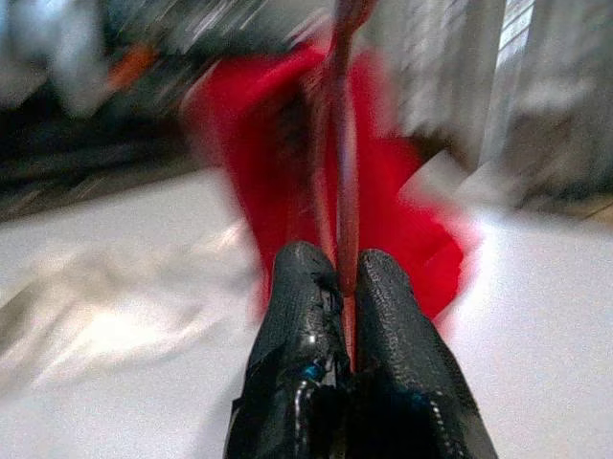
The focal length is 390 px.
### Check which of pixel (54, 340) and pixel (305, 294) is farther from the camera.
pixel (54, 340)

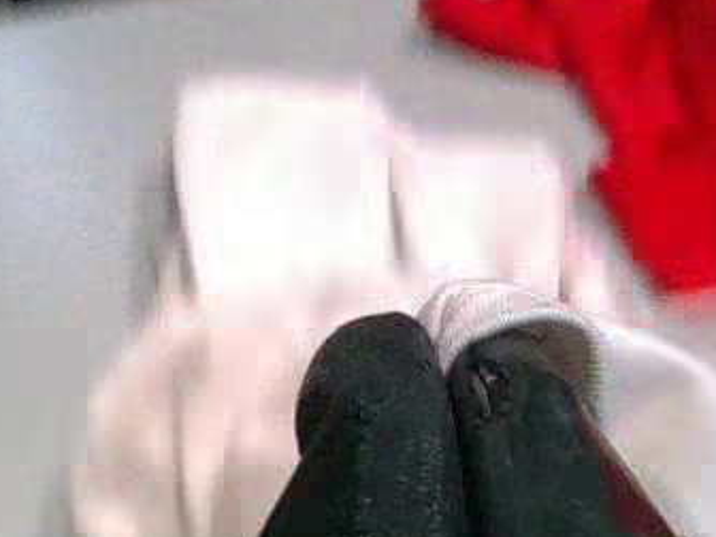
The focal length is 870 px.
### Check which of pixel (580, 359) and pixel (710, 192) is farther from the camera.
pixel (710, 192)

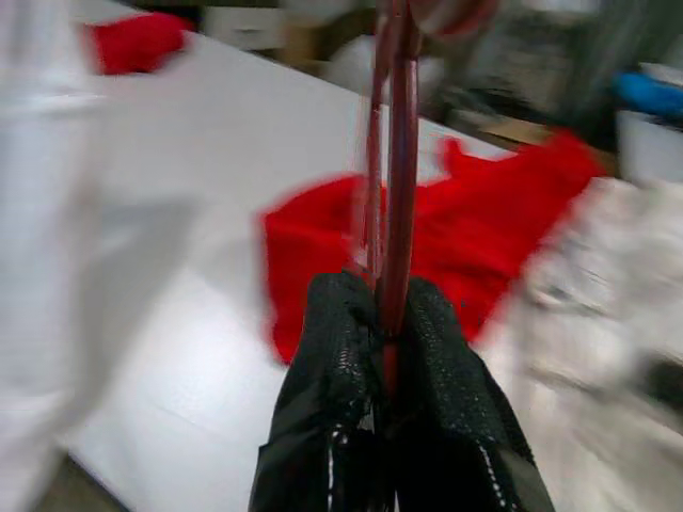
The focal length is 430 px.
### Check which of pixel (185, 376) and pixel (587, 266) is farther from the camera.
pixel (587, 266)

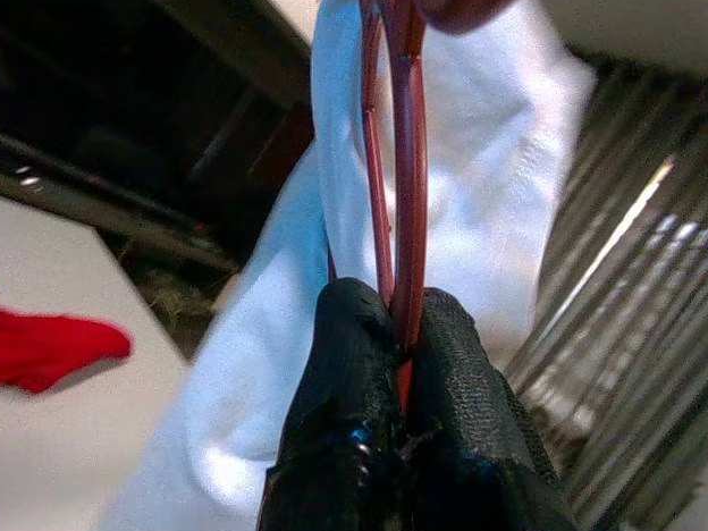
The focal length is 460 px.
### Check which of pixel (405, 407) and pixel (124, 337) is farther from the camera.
pixel (124, 337)

